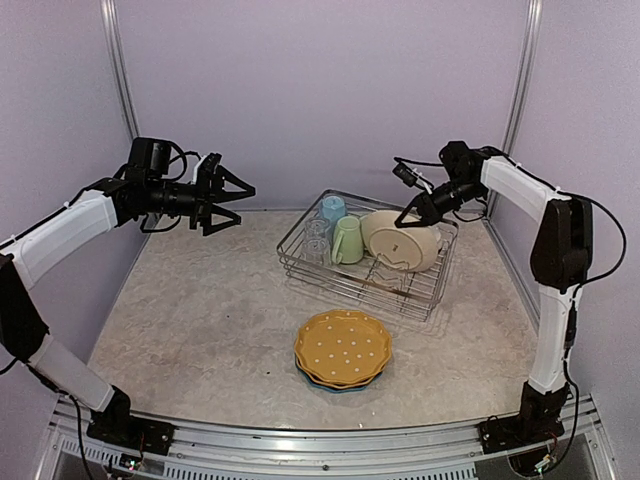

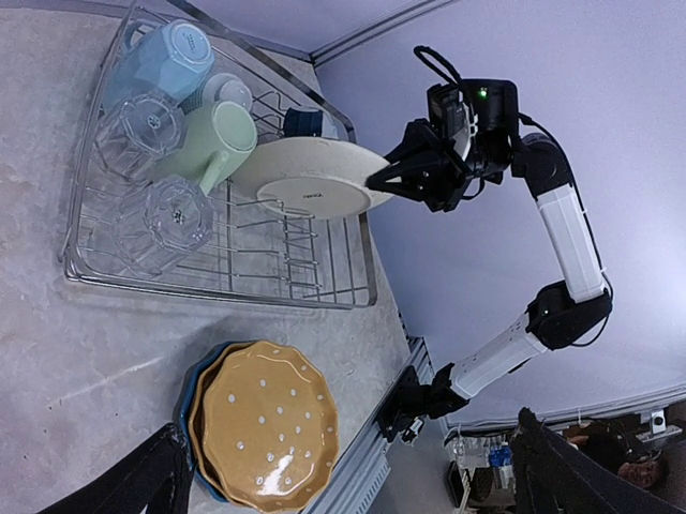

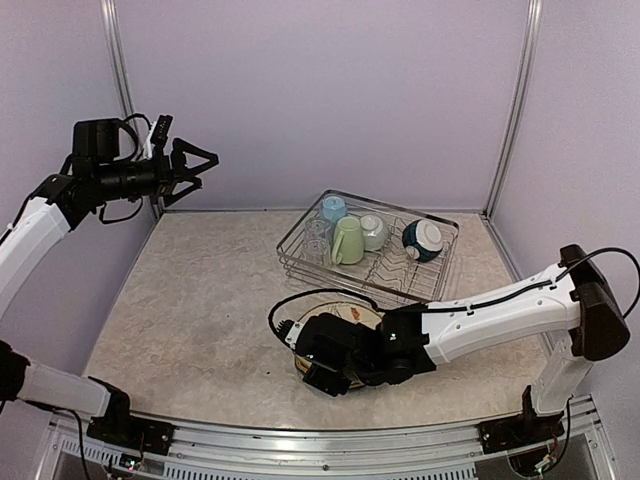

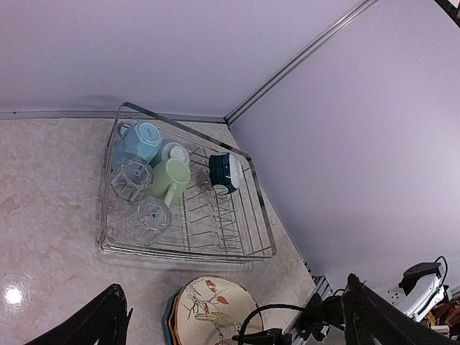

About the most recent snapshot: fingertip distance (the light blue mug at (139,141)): 39.6cm
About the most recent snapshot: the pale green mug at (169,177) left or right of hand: left
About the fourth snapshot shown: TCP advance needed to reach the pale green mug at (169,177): 34.3cm
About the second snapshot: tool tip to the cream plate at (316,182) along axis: 31.8cm
